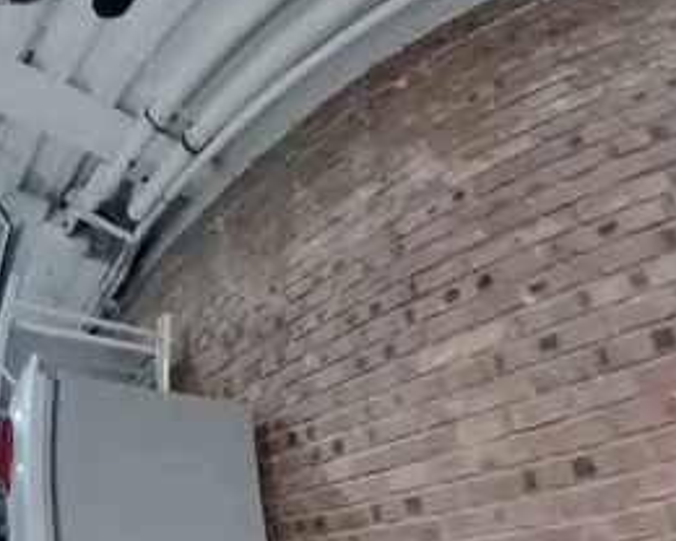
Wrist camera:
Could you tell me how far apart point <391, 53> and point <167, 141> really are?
About 35.9 inches
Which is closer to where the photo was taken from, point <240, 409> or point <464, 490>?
Point <464, 490>
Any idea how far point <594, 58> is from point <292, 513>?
About 54.1 inches
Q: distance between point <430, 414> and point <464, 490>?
About 6.8 inches
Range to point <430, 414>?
About 29.4 inches
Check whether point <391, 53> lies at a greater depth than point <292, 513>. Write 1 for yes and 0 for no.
1
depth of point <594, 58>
About 32.6 inches
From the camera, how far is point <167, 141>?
About 65.8 inches
